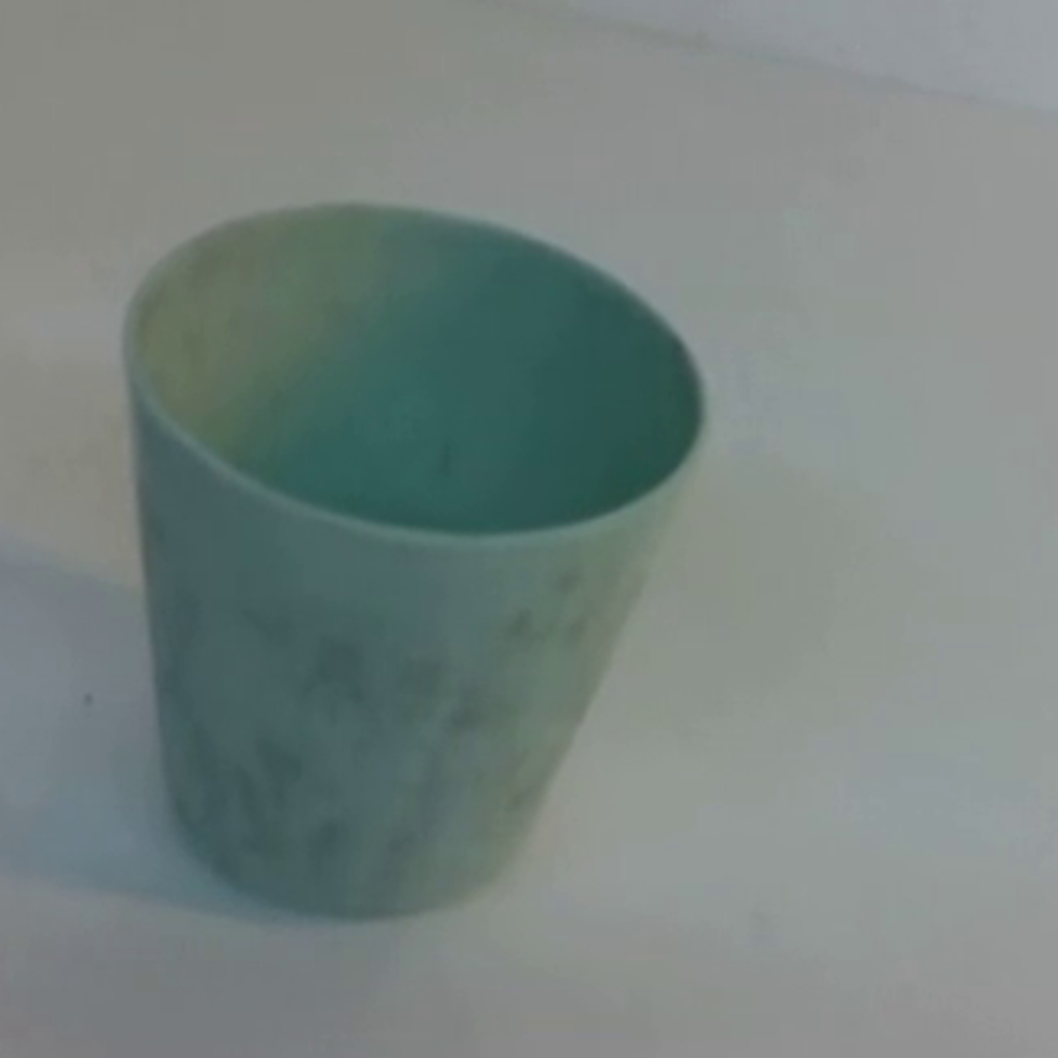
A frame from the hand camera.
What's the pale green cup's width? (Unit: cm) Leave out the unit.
7.1

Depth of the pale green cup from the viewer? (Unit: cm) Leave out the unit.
24.0

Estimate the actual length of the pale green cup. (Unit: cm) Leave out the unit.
10.6

